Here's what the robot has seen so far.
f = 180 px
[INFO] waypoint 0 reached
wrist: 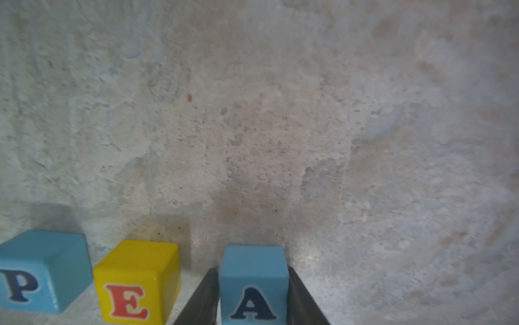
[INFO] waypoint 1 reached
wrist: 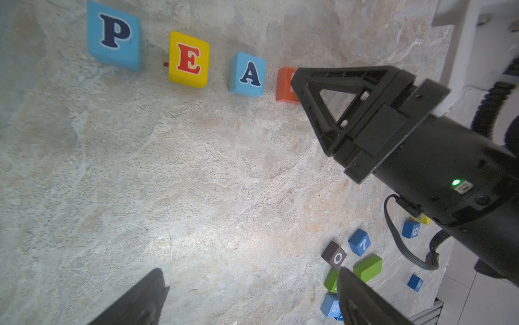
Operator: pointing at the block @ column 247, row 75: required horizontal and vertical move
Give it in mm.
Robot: left 4; up 86
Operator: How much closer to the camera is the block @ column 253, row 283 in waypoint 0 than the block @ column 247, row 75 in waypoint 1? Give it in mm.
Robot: 88
